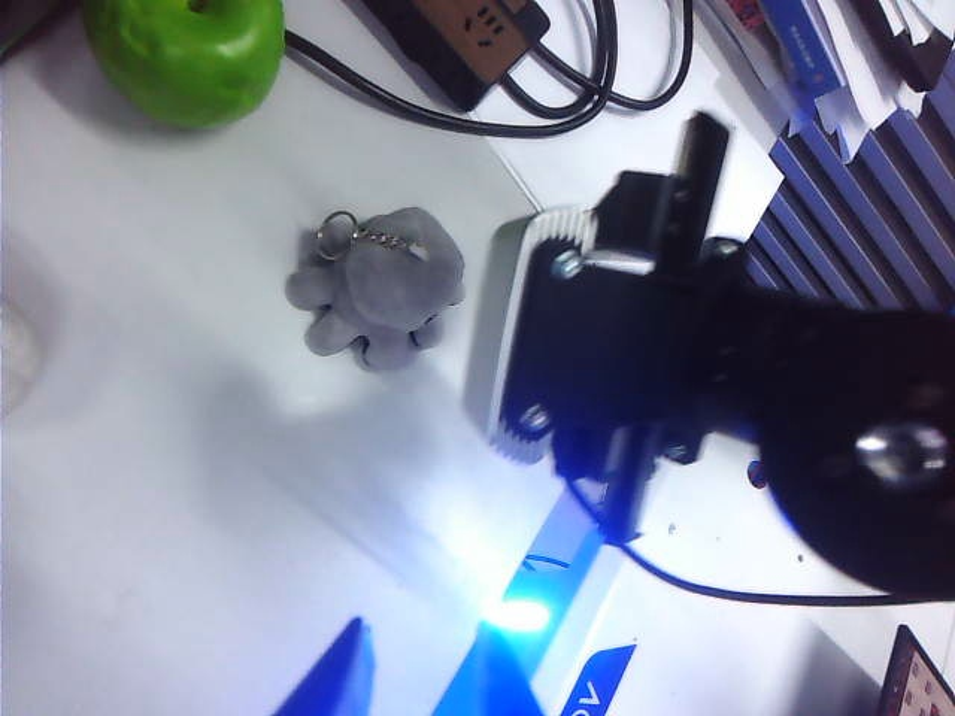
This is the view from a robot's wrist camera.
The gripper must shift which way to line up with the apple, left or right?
left
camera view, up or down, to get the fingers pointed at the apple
up
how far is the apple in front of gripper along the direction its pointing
9.2 in
